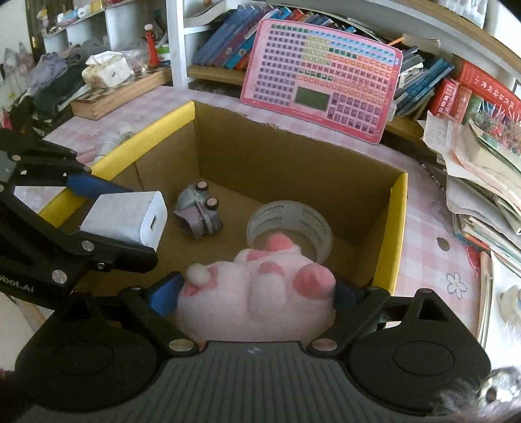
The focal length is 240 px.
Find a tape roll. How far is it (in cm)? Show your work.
Location: (295, 216)
Opposite edges: (250, 219), (332, 238)
Size in the image = √((332 - 250)² + (238 - 219)²) = 84 px
Physical size ≈ 8.1 cm
Distance = focal length × physical size / size in the image = 240 × 8.1 / 84 = 23.1 cm
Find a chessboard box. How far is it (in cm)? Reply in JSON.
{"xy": [96, 103], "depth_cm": 44.9}
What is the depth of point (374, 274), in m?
0.145
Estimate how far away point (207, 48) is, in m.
0.558
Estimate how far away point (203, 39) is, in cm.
55.2
